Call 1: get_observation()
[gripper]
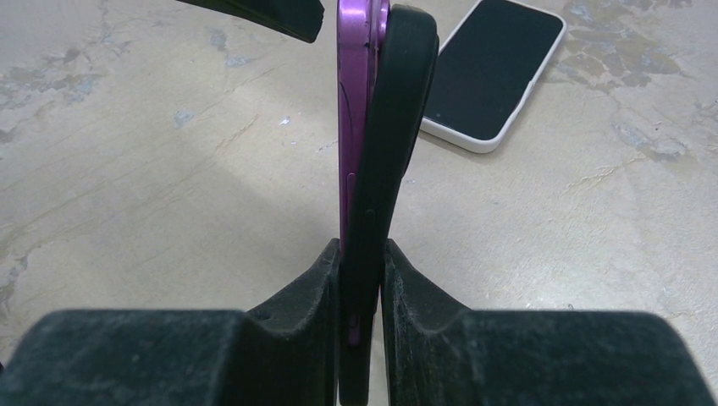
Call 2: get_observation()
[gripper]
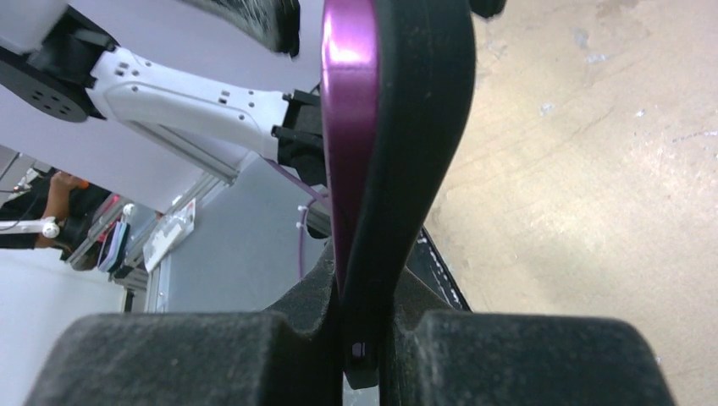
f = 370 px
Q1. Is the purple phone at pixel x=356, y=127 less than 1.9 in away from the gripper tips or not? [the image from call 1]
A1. nope

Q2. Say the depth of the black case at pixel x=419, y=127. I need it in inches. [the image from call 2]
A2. About 1.9 in.

